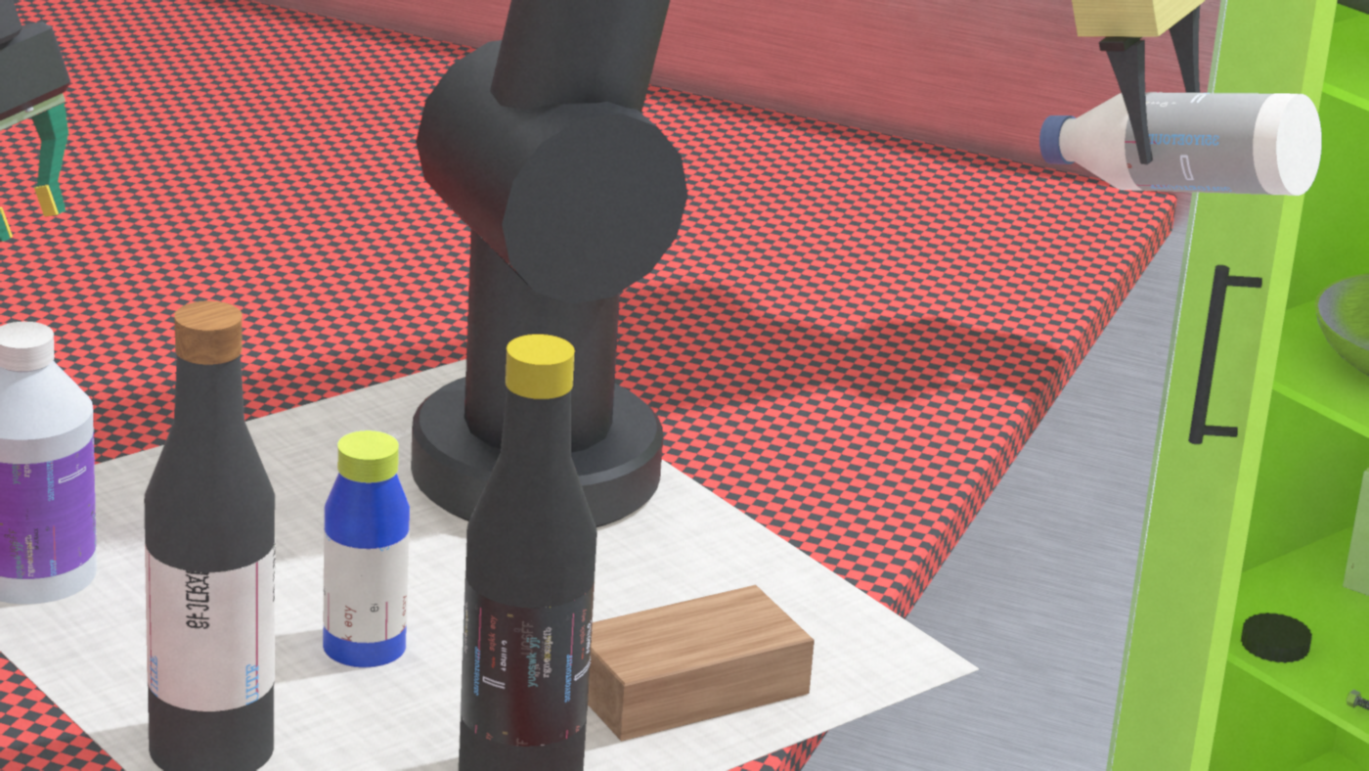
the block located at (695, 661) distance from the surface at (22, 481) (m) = 0.35
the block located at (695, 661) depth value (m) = 1.52
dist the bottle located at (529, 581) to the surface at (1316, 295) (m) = 1.45
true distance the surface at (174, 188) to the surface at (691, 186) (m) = 0.35
